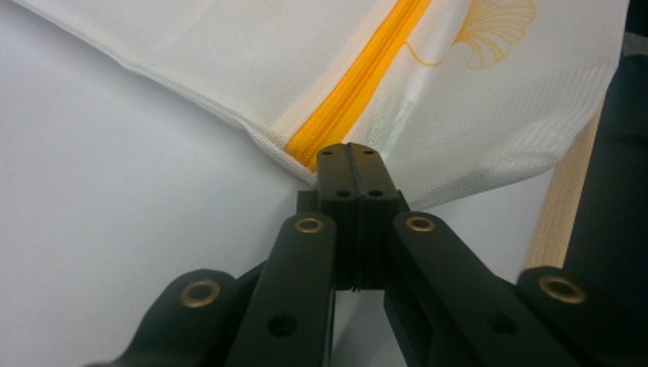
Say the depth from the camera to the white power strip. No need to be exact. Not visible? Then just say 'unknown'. unknown
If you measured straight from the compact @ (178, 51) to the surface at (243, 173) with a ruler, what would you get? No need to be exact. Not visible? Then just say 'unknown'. unknown
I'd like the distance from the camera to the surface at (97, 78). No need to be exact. around 13 centimetres
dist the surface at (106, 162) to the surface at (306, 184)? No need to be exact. around 7 centimetres
